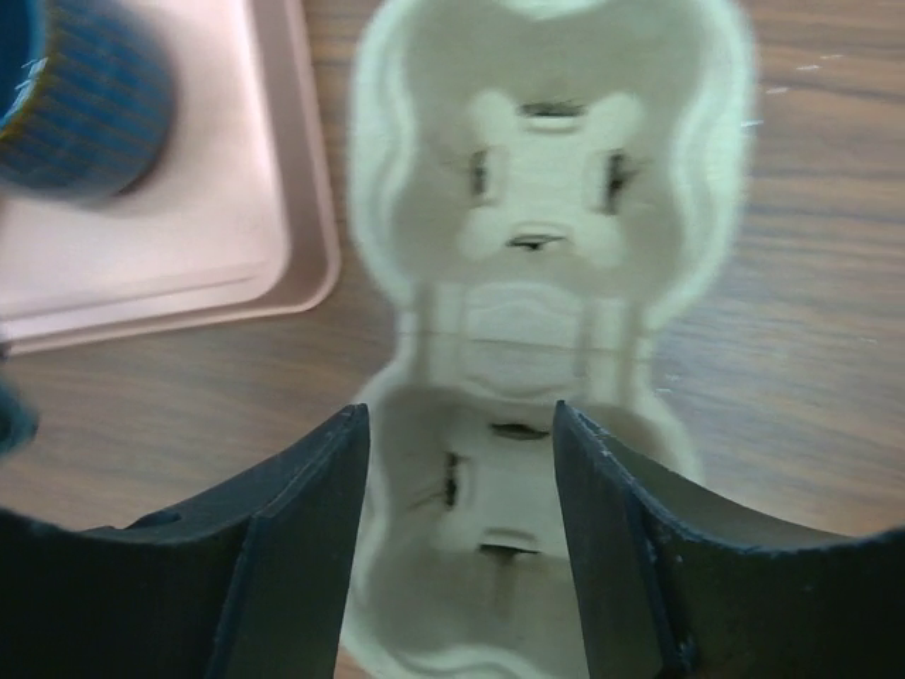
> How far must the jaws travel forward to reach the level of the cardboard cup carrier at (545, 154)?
9.0 cm more.
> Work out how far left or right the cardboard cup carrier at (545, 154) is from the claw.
I'd say 2.9 cm to the right.
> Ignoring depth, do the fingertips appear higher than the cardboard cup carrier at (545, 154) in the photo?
No.
